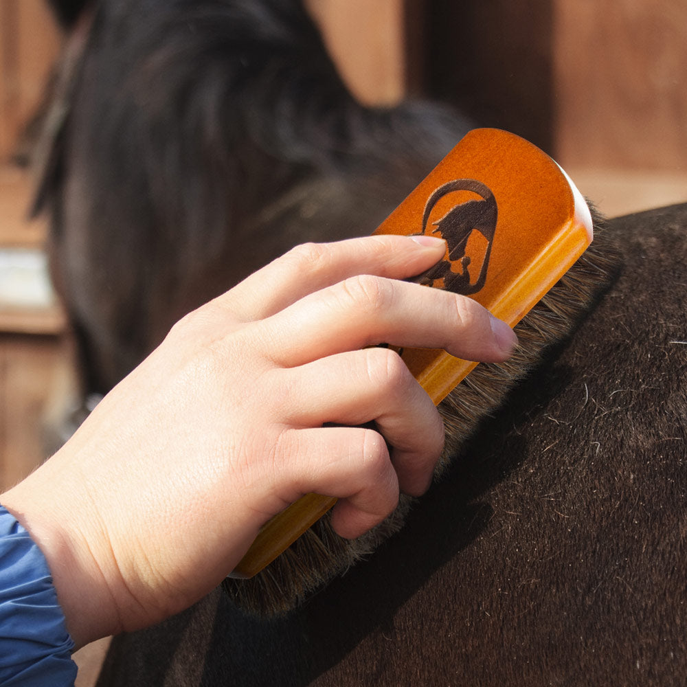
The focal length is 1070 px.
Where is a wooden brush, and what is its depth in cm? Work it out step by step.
Position in the image: (481, 263)
Edges: (271, 613), (556, 167)
Apparent span = sqrt((556 - 271)**2 + (613 - 167)**2) = 529 px
True span ~ 16.0 cm
Depth = focal length * true span / apparent span = 1070 * 16.0 / 529 = 32.4 cm
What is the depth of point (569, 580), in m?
0.28
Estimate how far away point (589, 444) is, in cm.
29.2
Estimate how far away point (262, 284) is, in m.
0.34
